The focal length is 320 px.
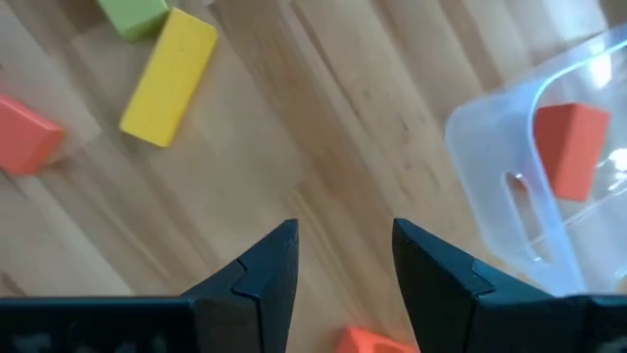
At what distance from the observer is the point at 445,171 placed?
22.7 centimetres

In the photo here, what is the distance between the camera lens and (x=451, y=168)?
0.749 ft

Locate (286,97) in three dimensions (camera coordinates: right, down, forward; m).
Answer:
(-0.020, -0.050, 0.201)

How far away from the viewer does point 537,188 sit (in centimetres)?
24.4

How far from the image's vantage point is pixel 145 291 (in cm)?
19.4

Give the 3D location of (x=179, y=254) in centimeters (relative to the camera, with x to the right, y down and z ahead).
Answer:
(-8.6, 4.8, 19.6)

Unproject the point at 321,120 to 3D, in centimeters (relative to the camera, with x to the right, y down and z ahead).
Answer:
(0.2, -3.7, 20.7)

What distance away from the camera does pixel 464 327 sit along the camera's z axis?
0.06m

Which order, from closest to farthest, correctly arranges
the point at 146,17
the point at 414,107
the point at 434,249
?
1. the point at 434,249
2. the point at 146,17
3. the point at 414,107

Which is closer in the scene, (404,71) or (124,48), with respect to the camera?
(124,48)

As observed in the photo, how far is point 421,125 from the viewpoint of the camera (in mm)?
221

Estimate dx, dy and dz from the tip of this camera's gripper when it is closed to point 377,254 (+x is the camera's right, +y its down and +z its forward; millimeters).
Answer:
(31, 36, 113)

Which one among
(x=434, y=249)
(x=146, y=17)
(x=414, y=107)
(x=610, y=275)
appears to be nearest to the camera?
(x=434, y=249)

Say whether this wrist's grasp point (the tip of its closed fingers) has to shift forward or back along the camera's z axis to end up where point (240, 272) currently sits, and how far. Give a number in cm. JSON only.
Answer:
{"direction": "back", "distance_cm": 4.2}

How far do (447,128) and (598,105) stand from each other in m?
0.13

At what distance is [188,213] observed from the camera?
196 mm

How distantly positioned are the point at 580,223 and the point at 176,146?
30.9 cm

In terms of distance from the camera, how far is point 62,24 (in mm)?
174

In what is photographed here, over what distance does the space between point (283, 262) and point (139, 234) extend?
0.507 feet

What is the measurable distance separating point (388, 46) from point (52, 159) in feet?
0.71

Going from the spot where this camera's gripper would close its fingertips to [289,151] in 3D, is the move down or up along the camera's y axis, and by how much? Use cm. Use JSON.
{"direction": "up", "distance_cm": 3.5}

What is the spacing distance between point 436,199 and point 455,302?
170 mm

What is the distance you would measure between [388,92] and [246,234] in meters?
0.13

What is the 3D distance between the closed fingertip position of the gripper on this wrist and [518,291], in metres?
0.06

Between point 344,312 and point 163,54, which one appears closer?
point 163,54

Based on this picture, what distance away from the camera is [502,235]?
24.1cm

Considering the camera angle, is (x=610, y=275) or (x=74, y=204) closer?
(x=74, y=204)
